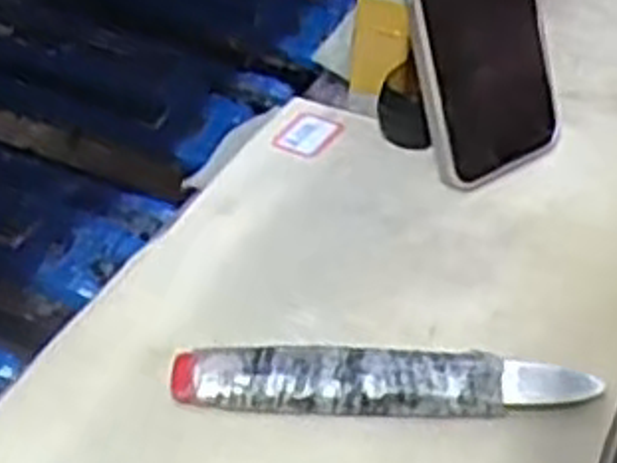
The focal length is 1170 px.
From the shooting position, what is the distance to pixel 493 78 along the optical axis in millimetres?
568

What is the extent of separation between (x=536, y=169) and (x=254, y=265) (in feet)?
0.51

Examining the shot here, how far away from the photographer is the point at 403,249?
533 millimetres

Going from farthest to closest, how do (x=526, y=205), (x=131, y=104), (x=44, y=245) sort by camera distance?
1. (x=131, y=104)
2. (x=44, y=245)
3. (x=526, y=205)

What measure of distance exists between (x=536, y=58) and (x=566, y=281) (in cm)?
12.5

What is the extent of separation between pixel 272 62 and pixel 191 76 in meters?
0.08

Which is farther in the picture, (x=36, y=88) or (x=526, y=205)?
(x=36, y=88)

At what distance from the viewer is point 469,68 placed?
0.56 m

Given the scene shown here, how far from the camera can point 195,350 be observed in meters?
0.47

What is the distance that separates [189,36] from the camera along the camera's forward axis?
81.2cm

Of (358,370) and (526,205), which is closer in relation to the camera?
(358,370)

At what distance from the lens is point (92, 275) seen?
0.61 meters

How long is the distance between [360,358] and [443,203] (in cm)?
12.8

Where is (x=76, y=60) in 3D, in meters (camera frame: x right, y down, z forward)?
(-0.151, -0.111, 0.772)

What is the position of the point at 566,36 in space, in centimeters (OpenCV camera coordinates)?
(15.5, -11.7, 69.7)

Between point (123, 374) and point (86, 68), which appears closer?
point (123, 374)

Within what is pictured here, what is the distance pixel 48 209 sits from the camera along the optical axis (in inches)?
25.47

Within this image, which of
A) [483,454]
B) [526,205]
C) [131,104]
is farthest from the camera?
[131,104]

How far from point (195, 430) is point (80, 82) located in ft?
1.21

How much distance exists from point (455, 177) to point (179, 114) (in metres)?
0.23

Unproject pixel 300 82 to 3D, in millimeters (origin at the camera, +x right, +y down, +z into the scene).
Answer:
(-5, -99, 782)

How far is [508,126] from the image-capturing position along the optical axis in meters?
0.58

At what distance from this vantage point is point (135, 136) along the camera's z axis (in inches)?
28.72
